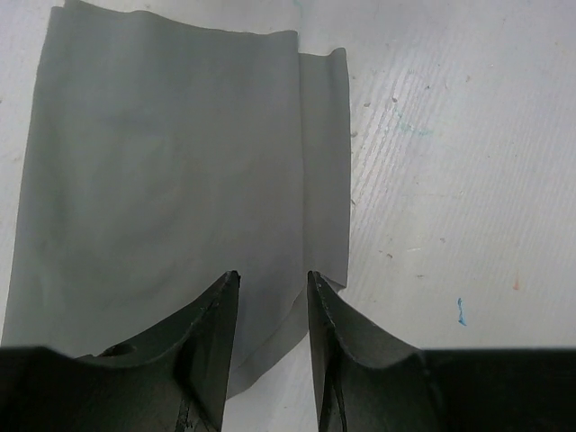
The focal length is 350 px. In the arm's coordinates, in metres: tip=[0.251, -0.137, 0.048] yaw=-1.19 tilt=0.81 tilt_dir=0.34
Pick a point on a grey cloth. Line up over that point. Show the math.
Grey cloth: at (186, 161)
Spot straight below the gripper: (274, 262)
Error right in the picture: about -0.046 m
Error up in the picture: about 0.053 m
Picture right, in the arm's axes = (cos(yaw), sin(yaw)) = (cos(-1.19), sin(-1.19)) = (0.372, -0.928)
Picture up, in the arm's axes = (-sin(yaw), cos(yaw)) = (0.928, 0.372)
Move = error right * picture right + error up * picture up = -0.046 * (0.372, -0.928) + 0.053 * (0.928, 0.372) = (0.032, 0.062) m
Goal = tip + move = (0.251, -0.137) + (0.032, 0.062) = (0.283, -0.075) m
Distance to move = sqrt(0.032^2 + 0.062^2) = 0.070 m
Lined up already (within 0.02 m)? 0.070 >= 0.02, so no
